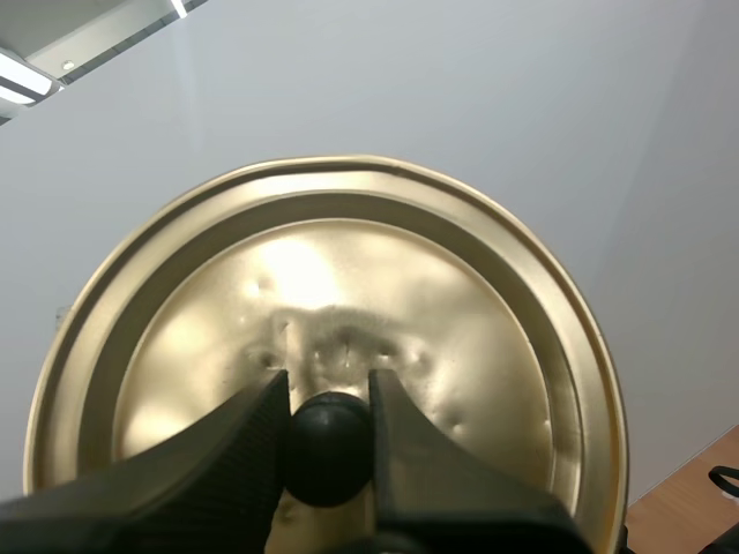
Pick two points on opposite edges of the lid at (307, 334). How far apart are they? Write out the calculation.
Actual size ≈ 16.1 cm
Opposite edges: (71, 310), (612, 367)
Size in pixels = √((612 - 71)² + (367 - 310)²) = 544 px
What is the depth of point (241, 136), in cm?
42.1
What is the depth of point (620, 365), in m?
0.564
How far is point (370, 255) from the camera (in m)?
0.149
